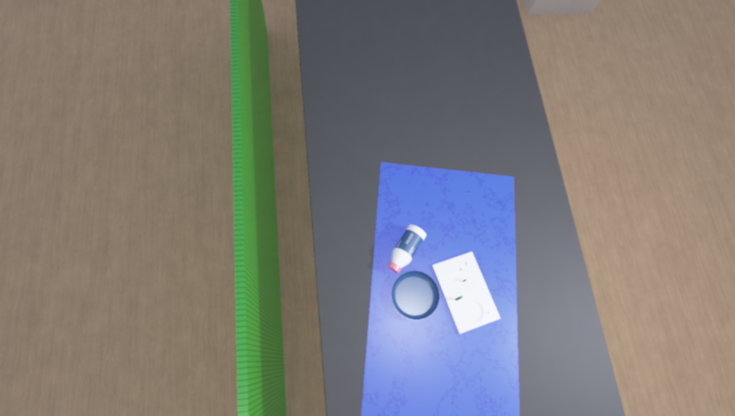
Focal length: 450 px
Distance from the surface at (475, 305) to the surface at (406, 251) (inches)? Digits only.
8.4

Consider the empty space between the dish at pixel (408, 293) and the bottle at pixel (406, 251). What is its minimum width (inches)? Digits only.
0.3

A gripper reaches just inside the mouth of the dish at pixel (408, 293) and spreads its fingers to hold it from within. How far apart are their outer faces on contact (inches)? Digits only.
4.6

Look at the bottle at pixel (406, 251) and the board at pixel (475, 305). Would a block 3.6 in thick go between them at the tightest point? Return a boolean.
false

